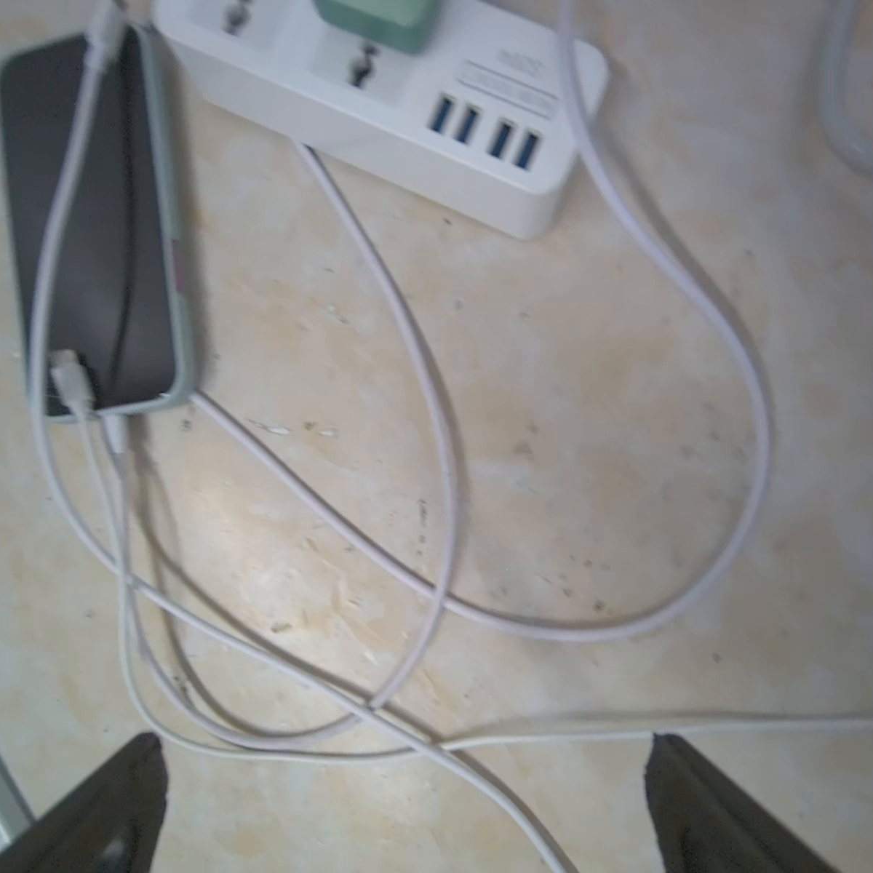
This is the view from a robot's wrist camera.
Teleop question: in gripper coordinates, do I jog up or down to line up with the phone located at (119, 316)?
Move up.

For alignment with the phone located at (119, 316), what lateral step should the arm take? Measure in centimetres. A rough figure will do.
Roughly 12 cm to the left.

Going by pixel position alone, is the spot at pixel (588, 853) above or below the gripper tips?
The spot at pixel (588, 853) appears below the gripper tips in the picture.

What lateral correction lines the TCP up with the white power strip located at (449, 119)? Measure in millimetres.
11 mm to the right or so.

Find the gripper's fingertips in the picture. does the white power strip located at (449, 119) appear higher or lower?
The white power strip located at (449, 119) is higher in the picture.

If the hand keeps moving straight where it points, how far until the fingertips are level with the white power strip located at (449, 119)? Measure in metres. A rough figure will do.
Around 0.13 m forward.

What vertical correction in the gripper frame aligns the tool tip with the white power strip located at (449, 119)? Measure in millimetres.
Shift 110 mm up.

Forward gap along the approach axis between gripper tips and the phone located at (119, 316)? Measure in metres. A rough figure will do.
The phone located at (119, 316): 0.14 m.

